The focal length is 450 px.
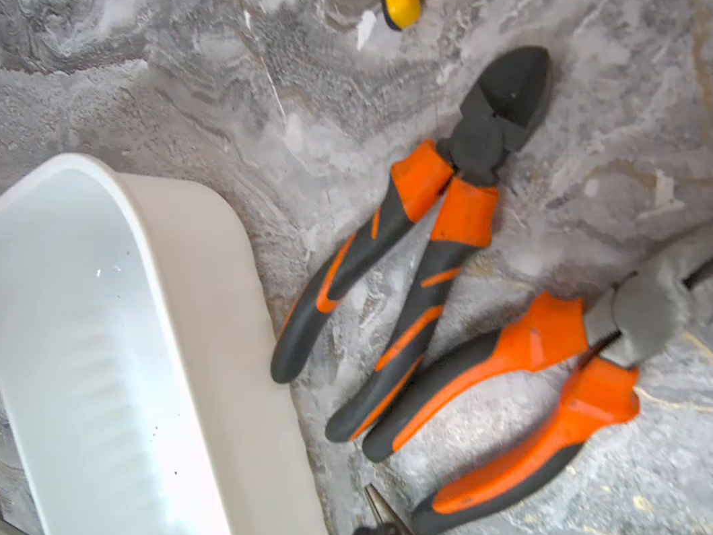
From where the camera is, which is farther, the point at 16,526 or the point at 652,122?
the point at 16,526

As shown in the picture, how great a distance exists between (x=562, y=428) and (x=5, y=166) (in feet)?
1.334

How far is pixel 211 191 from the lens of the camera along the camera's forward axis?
221 mm

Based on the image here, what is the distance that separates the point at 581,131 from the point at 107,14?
25.5 cm

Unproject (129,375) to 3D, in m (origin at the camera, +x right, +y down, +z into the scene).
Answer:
(-0.144, 0.065, 0.294)

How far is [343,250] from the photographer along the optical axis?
0.584ft

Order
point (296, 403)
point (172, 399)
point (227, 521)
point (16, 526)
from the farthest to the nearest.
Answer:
point (16, 526)
point (172, 399)
point (296, 403)
point (227, 521)

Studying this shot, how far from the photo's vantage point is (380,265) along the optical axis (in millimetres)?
192

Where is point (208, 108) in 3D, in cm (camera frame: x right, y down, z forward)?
(-7.2, -7.2, 23.1)

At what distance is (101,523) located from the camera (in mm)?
266

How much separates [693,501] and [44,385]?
310 millimetres

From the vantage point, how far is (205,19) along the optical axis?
0.224 meters

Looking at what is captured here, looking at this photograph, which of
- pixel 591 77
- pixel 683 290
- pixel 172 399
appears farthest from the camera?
pixel 172 399

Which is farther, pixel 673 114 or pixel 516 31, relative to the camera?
pixel 516 31

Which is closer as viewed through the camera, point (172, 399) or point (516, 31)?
point (516, 31)

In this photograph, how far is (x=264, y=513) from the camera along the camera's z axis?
0.609ft

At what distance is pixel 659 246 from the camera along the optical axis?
0.135m

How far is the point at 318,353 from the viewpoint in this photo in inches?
8.57

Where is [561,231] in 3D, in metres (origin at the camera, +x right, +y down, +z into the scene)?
(0.070, -0.011, 0.151)

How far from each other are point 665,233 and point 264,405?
0.166 meters

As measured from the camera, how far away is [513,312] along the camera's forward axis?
0.164 metres

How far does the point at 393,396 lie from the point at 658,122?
0.124 metres

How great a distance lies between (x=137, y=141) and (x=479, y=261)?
204 millimetres
